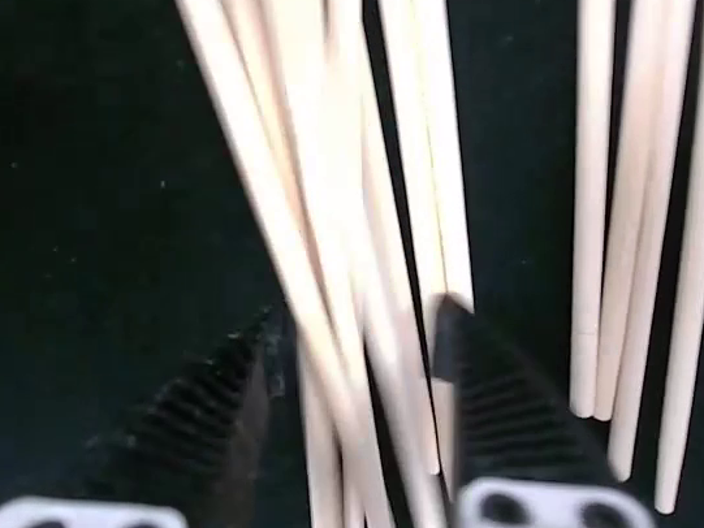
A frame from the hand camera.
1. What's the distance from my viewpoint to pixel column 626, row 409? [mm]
147 mm
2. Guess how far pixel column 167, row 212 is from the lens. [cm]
12.6 cm
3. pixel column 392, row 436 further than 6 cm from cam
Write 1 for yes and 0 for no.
1
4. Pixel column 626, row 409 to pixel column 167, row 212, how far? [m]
0.118 m
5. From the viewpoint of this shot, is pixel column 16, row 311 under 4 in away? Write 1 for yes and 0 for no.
0
